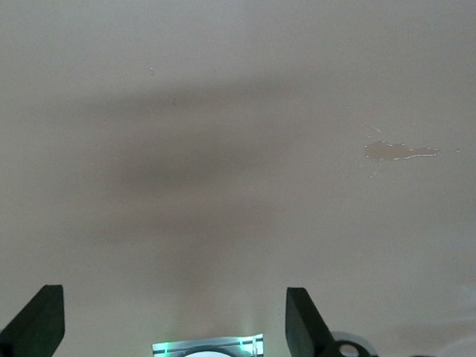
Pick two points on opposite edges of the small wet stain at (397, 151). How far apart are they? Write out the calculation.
Physical size ≈ 11.3 cm
Opposite edges: (364, 151), (439, 151)
Size in pixels = 439 − 364 = 75 px
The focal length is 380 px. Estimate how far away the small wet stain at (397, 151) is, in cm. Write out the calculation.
Distance from the camera = focal length × physical size / size in pixels = 380 × 11.3 / 75 = 57.3 cm
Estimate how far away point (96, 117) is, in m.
0.50
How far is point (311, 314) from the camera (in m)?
0.12
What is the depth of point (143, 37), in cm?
47.0
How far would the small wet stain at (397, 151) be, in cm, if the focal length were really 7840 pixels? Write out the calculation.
Distance from the camera = focal length × physical size / size in pixels = 7840 × 11.3 / 75 = 1181.2 cm
